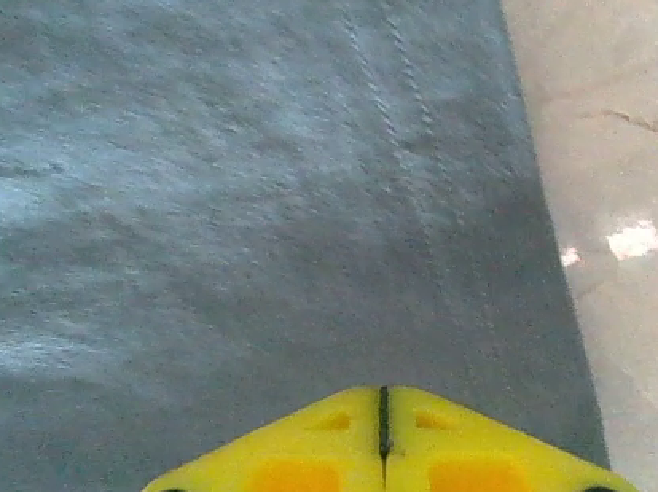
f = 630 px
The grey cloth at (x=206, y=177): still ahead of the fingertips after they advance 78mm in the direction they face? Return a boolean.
false

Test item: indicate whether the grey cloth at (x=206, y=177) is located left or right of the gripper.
left

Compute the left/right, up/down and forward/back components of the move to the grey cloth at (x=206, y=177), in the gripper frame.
left: 32mm, then up: 24mm, then forward: 34mm

